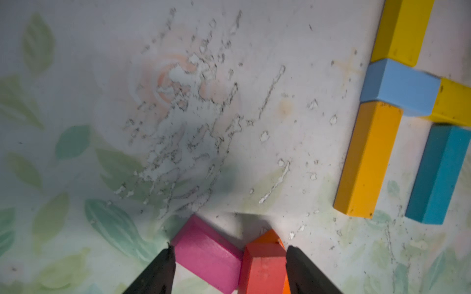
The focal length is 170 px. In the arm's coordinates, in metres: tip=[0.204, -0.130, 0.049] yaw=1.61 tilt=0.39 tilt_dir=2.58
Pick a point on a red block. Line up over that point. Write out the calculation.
Red block: pixel (262, 264)
Spot straight below the gripper: (220, 216)
Gap right in the image ≈ 0.025 m
Gap up in the image ≈ -0.025 m
Image right, in the arm's axes = (cos(yaw), sin(yaw)) = (cos(1.61), sin(1.61)) = (-0.039, 0.999)
Image up, in the arm's axes = (-sin(yaw), cos(yaw)) = (-0.999, -0.039)
Move = gap right × image right + gap up × image up = 0.025 × (-0.039, 0.999) + (-0.025) × (-0.999, -0.039) = (0.024, 0.026) m
Goal = tip + move = (0.204, -0.130) + (0.024, 0.026) = (0.228, -0.104) m
Distance to move = √(0.024² + 0.026²) = 0.035 m
Already lined up (within 0.02 m)? 0.035 ≥ 0.02, so no
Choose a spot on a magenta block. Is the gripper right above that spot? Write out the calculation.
Magenta block: pixel (206, 257)
Spot straight below the gripper: (220, 216)
Gap right in the image ≈ -0.013 m
Gap up in the image ≈ -0.022 m
Image right, in the arm's axes = (cos(yaw), sin(yaw)) = (cos(1.61), sin(1.61)) = (-0.039, 0.999)
Image up, in the arm's axes = (-sin(yaw), cos(yaw)) = (-0.999, -0.039)
Move = gap right × image right + gap up × image up = -0.013 × (-0.039, 0.999) + (-0.022) × (-0.999, -0.039) = (0.022, -0.012) m
Goal = tip + move = (0.204, -0.130) + (0.022, -0.012) = (0.226, -0.142) m
Distance to move = √(0.022² + (-0.012)²) = 0.025 m
Lined up (within 0.02 m)? 0.025 ≥ 0.02, so no
